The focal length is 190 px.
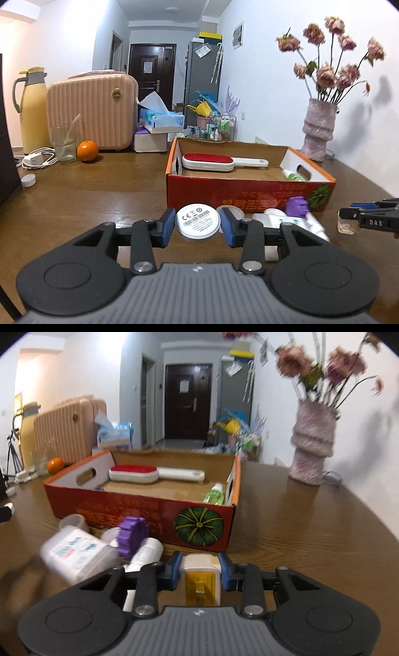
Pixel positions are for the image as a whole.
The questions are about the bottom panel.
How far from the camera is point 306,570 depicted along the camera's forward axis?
205 millimetres

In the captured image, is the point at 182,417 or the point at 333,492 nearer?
the point at 333,492

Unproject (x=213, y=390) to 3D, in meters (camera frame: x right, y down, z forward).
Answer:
(0.315, -2.943, 3.810)

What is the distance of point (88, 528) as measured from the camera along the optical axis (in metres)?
0.25

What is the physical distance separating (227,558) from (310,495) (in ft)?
1.25

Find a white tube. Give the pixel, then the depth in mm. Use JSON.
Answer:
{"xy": [147, 552], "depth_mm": 189}

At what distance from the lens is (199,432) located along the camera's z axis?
4.41m

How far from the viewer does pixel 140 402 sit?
2.95m

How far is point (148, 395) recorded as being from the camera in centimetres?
335.7

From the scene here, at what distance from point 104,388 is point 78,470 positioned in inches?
107.97

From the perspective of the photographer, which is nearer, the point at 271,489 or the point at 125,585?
the point at 125,585

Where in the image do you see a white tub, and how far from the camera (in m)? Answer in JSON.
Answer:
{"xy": [74, 556], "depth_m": 0.153}

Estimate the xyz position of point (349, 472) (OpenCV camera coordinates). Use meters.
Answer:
(0.516, -0.137, 0.477)

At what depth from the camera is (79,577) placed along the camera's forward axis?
0.14 meters

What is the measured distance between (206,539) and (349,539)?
0.873ft

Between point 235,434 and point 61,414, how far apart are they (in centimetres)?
199.5

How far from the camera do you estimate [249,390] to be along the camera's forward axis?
2351 millimetres

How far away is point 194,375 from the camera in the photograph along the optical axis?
362.4cm

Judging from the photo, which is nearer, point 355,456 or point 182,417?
point 355,456
